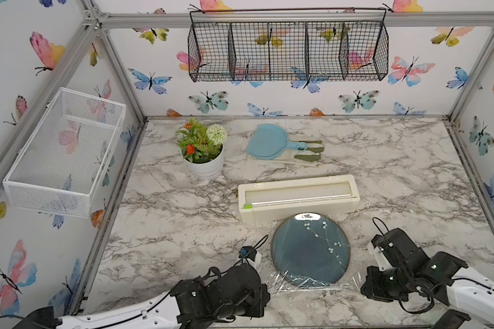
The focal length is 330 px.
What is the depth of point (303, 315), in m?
0.809
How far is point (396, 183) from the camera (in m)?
1.054
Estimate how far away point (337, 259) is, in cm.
88.3
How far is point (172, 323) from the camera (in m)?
0.543
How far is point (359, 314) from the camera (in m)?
0.811
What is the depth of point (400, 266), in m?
0.681
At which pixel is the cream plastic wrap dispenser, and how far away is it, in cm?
(270, 199), 93.3 cm
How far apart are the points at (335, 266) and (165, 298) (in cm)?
46.7
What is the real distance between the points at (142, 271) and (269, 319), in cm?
35.9
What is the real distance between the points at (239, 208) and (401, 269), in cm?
43.7
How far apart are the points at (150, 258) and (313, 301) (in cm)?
45.2
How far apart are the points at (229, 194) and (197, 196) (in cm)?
9.8
